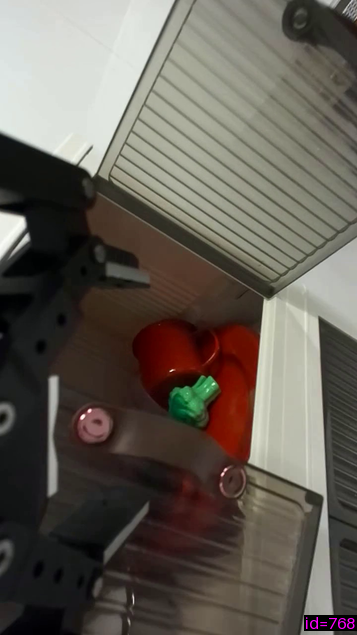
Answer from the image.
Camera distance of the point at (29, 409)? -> 7.8 cm
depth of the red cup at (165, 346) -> 44.8 cm
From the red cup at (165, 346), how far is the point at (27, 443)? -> 36.0 cm
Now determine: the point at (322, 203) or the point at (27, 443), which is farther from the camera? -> The point at (322, 203)
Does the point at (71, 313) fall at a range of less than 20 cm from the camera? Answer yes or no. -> Yes
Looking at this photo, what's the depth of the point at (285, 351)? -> 34.1 cm
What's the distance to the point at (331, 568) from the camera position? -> 25.6 cm
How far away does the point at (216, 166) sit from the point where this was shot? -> 28.3 cm
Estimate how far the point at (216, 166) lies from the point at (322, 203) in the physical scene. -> 8.8 cm
